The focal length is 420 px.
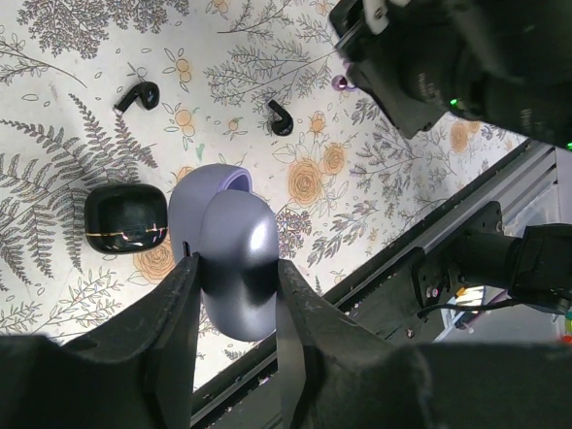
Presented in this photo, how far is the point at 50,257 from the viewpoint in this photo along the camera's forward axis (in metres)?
0.243

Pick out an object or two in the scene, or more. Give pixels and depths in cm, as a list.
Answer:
- black earbuds [138, 91]: 26.4 cm
- purple case [237, 248]: 13.4 cm

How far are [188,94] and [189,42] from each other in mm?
37

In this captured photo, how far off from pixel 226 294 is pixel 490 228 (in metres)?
0.535

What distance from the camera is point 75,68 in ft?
0.801

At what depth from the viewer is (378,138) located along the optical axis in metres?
0.435

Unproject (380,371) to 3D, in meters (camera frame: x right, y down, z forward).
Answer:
(0.009, 0.015, 0.041)

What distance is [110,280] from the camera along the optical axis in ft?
0.880

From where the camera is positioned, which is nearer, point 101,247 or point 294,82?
point 101,247

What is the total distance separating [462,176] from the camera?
1.803 feet

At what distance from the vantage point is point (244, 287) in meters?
0.137

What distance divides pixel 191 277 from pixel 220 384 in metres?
0.249

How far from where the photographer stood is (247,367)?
35.2cm

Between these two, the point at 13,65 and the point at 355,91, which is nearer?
the point at 13,65

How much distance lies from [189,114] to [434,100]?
0.534 feet

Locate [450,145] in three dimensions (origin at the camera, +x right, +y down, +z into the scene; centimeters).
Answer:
(19.6, -8.4, 52.4)

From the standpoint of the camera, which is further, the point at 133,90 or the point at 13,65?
the point at 133,90

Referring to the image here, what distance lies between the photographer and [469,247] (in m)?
0.523
